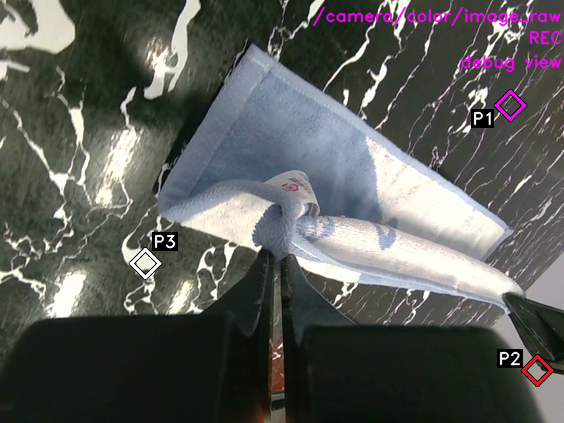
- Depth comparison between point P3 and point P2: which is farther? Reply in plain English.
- Point P2, it's more distant.
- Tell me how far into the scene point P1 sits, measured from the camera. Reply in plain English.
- It's roughly 314 millimeters from the lens.
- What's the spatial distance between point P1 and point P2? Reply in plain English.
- I get 667 millimeters.
